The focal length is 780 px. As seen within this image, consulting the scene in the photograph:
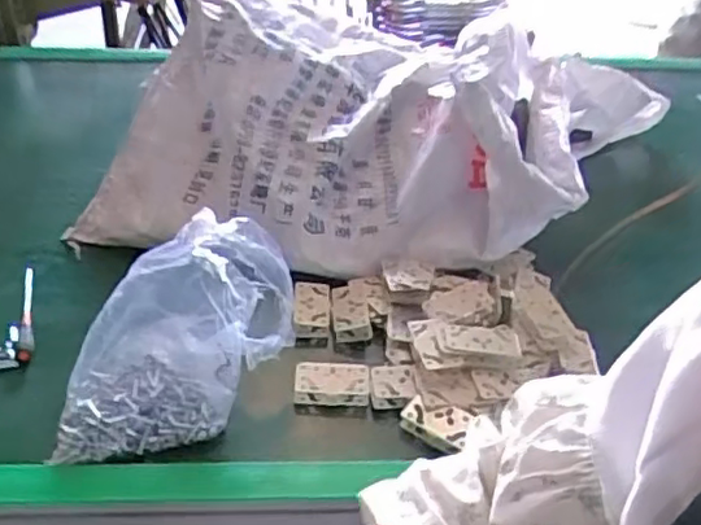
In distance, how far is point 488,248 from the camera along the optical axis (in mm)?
994

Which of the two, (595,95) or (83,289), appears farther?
(595,95)

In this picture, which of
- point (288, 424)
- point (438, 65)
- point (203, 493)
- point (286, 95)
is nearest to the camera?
point (203, 493)

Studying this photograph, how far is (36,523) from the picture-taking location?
716 millimetres

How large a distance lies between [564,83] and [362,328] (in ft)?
2.038

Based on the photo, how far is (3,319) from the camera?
903mm

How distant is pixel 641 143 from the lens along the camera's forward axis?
4.381 feet

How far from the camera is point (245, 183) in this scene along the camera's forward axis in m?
0.976

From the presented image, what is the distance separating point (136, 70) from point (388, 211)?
0.893 metres

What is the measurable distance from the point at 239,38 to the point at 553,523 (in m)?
0.900

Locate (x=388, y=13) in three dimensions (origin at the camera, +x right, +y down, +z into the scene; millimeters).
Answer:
(106, -692, 2140)

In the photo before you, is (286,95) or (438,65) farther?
(438,65)

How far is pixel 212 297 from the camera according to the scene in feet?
2.305

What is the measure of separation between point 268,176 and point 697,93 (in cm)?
89.1

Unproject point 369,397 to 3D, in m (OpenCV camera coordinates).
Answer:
(0.020, 0.140, 0.811)

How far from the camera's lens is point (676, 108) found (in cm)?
138.9

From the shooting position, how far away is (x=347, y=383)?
0.820 meters

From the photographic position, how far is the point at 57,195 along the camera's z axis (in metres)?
1.200

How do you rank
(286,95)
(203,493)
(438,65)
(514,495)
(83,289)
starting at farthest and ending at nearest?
(438,65)
(286,95)
(83,289)
(203,493)
(514,495)

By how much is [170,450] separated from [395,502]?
386 mm

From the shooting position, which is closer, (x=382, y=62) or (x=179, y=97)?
(x=179, y=97)

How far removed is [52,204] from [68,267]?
10.38 inches

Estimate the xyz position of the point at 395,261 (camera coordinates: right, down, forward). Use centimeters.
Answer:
(5.5, -0.2, 96.0)
